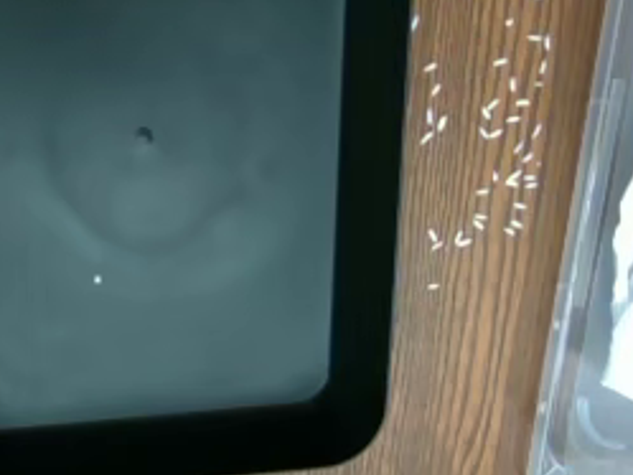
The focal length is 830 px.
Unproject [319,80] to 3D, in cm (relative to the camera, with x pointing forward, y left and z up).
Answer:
(34.9, 0.1, 6.5)

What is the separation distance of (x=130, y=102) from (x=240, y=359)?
123 millimetres

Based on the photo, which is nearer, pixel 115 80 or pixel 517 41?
pixel 115 80

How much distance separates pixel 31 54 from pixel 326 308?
0.168 metres

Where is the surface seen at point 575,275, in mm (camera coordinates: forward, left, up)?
(411, -116, -18)

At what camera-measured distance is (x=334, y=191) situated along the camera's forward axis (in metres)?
0.364

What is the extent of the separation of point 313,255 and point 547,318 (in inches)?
4.90

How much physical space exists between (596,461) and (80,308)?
0.270m

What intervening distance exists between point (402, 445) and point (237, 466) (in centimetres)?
8.5

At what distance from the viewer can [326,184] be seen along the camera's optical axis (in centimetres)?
36.1

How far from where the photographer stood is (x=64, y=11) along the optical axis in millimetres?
305

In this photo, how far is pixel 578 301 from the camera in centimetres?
41.4

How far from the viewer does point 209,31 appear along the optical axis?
1.077 feet

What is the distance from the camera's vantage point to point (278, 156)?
35.1cm

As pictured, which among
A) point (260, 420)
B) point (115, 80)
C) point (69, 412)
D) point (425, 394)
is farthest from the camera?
point (425, 394)

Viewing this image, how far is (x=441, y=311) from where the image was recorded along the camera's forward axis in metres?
0.397

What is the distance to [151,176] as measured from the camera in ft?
1.092

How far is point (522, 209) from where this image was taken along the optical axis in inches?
15.71

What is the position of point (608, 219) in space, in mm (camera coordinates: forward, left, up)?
(401, -127, 8)

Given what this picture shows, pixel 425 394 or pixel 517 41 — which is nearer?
pixel 517 41

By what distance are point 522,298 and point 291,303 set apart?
11.3cm

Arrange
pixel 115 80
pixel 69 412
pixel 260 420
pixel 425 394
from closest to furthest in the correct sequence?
pixel 115 80
pixel 69 412
pixel 260 420
pixel 425 394
